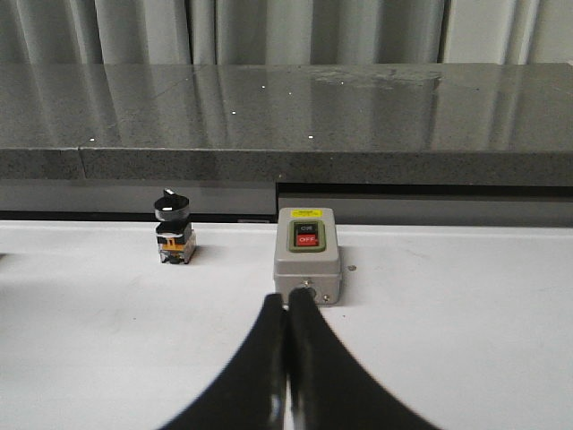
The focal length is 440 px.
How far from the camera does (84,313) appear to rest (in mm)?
396

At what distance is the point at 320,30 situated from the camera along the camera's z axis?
1060 millimetres

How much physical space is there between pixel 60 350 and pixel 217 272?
0.500 ft

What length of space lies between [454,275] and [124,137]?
0.408m

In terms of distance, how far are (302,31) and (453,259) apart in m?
0.759

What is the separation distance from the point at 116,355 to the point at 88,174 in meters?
0.246

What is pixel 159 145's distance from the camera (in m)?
0.512

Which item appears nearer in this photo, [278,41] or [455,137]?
[455,137]

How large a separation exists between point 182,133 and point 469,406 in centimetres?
42.1

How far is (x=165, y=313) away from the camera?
39.5 centimetres

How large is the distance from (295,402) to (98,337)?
1.079ft

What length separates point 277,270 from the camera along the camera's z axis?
383mm

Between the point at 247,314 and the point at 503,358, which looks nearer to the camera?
the point at 503,358

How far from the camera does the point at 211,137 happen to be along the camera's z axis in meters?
0.539

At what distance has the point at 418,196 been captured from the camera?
51.9 centimetres

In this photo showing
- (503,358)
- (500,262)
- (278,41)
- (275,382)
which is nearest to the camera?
(275,382)

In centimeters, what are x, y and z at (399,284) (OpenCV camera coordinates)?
(11.2, 7.7, 42.6)

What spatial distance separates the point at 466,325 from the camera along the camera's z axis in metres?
0.373

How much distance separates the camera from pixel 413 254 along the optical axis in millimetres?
473

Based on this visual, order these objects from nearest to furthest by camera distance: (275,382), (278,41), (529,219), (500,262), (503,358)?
(275,382) → (503,358) → (500,262) → (529,219) → (278,41)

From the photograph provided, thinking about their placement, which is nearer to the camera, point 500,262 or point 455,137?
point 500,262

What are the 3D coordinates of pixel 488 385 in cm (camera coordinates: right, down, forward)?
(14.6, 12.9, 31.7)

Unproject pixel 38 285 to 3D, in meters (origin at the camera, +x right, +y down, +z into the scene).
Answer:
(-0.240, 0.079, 0.435)
